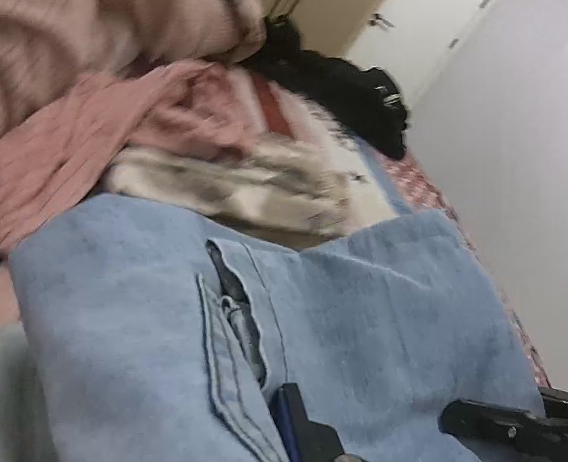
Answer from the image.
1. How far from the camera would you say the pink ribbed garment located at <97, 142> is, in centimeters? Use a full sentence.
The pink ribbed garment located at <97, 142> has a depth from the camera of 33.1 cm.
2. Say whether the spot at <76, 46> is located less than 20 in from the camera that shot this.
Yes.
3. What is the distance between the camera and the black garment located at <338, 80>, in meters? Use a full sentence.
Measured from the camera, the black garment located at <338, 80> is 1.022 m away.
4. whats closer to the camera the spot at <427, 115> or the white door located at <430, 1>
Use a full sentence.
Weighing the spot at <427, 115> against the white door located at <430, 1> for camera distance, the nearer is the white door located at <430, 1>.
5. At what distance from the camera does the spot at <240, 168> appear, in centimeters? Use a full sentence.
The distance between the lens and the spot at <240, 168> is 39.6 cm.
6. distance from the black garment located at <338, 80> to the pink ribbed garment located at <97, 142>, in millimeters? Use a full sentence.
A string stretched from the black garment located at <338, 80> to the pink ribbed garment located at <97, 142> would measure 846 mm.
